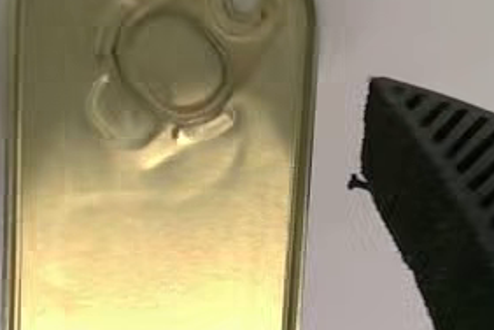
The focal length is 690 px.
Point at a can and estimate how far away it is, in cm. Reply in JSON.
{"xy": [116, 181], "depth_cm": 15.3}
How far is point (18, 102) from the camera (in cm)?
14.5
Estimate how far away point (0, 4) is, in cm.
16.1
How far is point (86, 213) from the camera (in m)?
0.15
